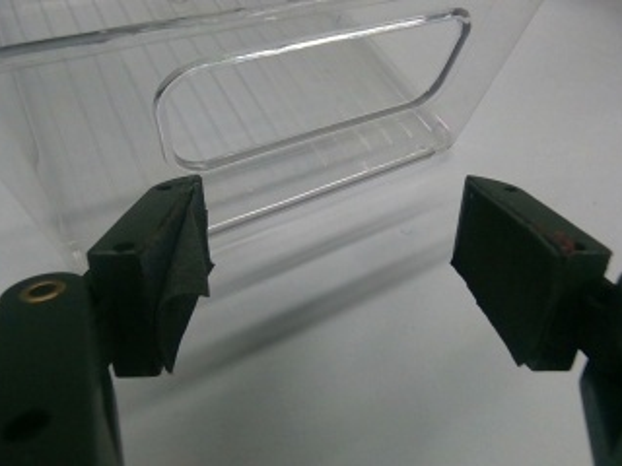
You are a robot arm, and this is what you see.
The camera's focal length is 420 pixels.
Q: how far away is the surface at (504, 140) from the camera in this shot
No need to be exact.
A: The depth is 8 inches.
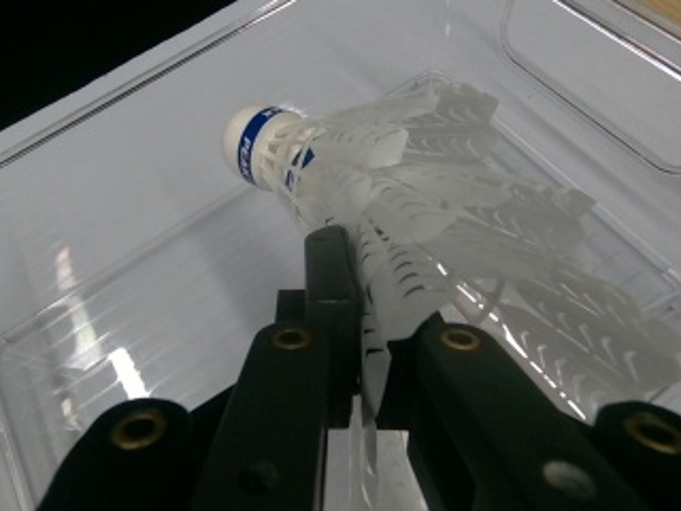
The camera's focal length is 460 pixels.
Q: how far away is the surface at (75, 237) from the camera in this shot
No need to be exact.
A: The depth is 8 inches.
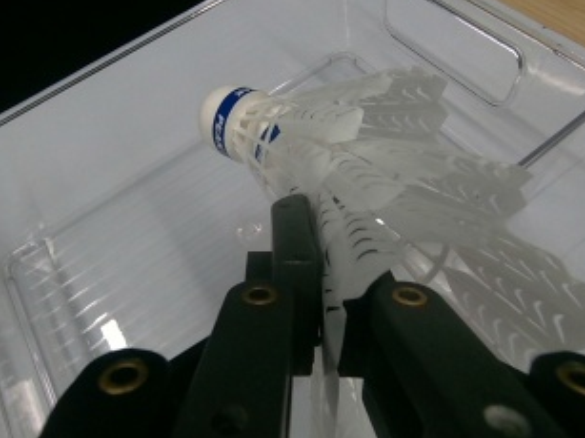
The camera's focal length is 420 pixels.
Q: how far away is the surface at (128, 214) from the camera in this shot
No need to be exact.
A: The depth is 9 inches.
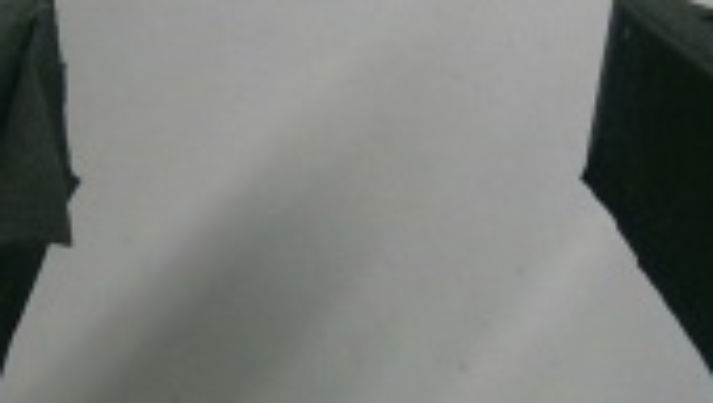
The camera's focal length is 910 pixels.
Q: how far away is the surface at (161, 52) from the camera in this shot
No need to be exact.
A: The depth is 6 inches.
